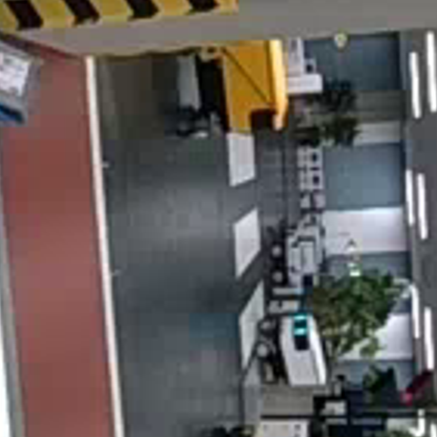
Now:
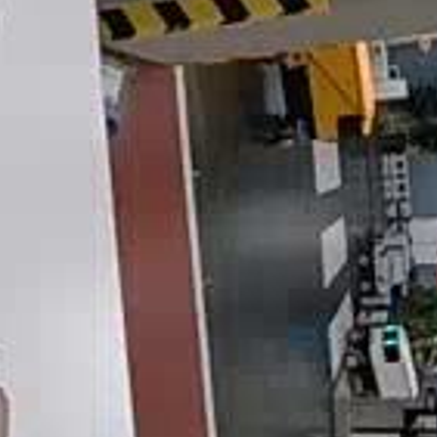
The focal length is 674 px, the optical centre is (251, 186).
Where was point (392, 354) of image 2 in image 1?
[301, 343]
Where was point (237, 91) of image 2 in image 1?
[149, 83]
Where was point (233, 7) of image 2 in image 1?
[143, 3]
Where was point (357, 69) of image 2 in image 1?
[271, 64]
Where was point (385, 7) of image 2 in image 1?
[291, 9]
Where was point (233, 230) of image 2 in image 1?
[144, 221]
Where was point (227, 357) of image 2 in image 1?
[136, 348]
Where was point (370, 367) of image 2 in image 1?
[280, 355]
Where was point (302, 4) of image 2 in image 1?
[210, 3]
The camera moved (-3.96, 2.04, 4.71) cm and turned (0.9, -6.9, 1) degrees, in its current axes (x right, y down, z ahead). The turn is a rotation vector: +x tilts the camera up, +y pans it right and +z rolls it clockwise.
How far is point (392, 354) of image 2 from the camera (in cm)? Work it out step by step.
Match in image 1: (301, 343)
Lens distortion: small
Without the rotation = (301, 343) rotated by (-0.9, 6.9, -1) degrees = (387, 355)
Shift in x = 387 − 392 = -5 px, too small to triangulate
Depth ≈ 726.1 cm
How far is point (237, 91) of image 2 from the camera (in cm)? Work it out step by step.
Match in image 1: (149, 83)
Lens distortion: small
Without the rotation = (149, 83) rotated by (-0.9, 6.9, -1) degrees = (229, 96)
Shift in x = 229 − 237 = -8 px, too small to triangulate
Depth ≈ 420.4 cm
